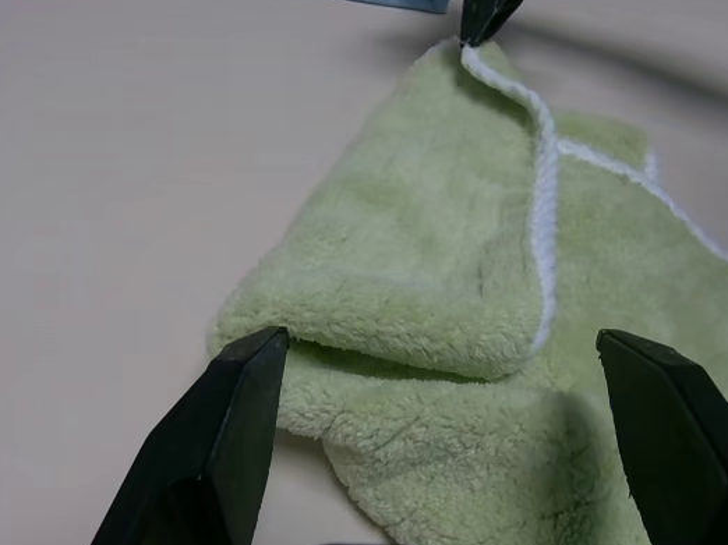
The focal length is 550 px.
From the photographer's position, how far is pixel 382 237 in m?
0.186

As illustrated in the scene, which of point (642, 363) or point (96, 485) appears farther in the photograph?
point (96, 485)

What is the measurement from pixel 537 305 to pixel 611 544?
66 millimetres

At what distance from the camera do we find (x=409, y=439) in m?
0.134

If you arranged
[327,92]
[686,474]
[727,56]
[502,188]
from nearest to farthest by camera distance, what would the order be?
[686,474] < [502,188] < [327,92] < [727,56]

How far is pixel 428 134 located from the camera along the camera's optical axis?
247mm

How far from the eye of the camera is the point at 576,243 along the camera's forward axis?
0.738 ft

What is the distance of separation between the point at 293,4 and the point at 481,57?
195mm

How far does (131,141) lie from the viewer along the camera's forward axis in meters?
0.258

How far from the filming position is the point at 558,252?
8.50 inches

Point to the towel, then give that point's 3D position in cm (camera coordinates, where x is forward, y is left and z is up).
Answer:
(431, 273), at (17.1, -2.1, -0.1)

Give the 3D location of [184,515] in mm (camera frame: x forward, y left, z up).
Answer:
(73, 24, -33)

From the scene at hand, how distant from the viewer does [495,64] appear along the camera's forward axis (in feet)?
0.917

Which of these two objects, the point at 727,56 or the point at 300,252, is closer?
the point at 300,252

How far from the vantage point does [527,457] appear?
0.133m

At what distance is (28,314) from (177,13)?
27.3cm

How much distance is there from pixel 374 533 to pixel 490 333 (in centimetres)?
6.1

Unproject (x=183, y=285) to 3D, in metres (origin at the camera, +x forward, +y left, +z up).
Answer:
(0.194, 0.062, -0.005)
